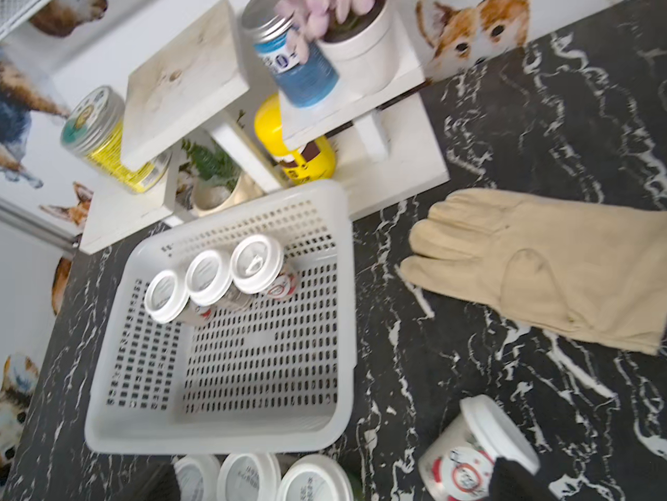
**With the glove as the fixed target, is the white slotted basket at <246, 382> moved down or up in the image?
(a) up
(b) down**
a

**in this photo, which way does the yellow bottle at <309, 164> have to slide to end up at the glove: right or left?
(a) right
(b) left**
a

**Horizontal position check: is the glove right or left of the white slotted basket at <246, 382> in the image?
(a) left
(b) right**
b

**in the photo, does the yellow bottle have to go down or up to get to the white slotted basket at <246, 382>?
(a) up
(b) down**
b

